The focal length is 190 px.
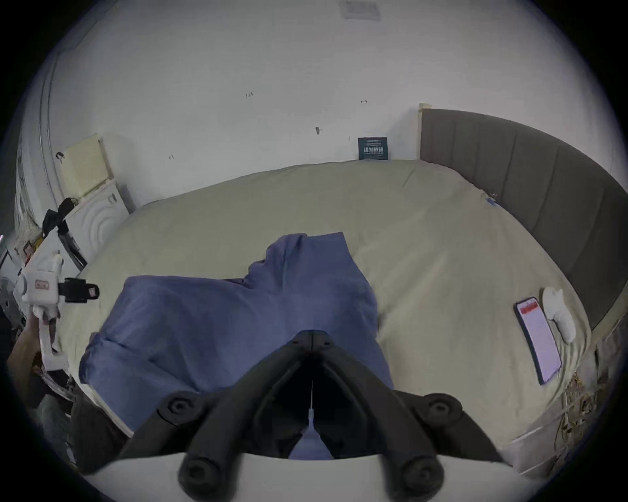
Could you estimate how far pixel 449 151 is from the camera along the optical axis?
0.579m

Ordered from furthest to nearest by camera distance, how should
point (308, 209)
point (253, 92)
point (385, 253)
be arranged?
point (253, 92) > point (308, 209) > point (385, 253)

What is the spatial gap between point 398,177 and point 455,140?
12.94 inches

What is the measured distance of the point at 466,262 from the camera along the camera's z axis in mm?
270

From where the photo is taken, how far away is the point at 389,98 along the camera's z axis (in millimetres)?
732

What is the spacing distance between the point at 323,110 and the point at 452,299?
3.333 feet

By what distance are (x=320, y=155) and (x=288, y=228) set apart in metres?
0.733

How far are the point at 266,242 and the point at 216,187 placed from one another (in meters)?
0.754

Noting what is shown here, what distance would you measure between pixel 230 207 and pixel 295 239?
1.330ft

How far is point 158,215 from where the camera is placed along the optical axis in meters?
0.738

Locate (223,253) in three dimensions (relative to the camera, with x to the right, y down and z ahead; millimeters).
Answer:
(-206, 4, 390)

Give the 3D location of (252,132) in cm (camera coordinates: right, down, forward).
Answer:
(-34.5, -66.1, 86.1)

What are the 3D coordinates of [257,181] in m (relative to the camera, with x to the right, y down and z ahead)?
(-0.264, -0.325, 0.804)

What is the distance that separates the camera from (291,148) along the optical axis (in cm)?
93.3

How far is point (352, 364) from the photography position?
7.0cm

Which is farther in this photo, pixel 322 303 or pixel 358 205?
pixel 358 205

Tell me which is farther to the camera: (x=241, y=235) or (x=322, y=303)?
(x=241, y=235)

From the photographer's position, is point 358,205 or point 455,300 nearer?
point 455,300

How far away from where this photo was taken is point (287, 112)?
0.805 m

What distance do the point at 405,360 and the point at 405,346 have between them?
19 mm

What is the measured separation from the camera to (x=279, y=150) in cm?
93.5

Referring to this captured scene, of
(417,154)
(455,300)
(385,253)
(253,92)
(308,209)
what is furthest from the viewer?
(417,154)

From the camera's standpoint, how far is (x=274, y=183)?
28.71 inches
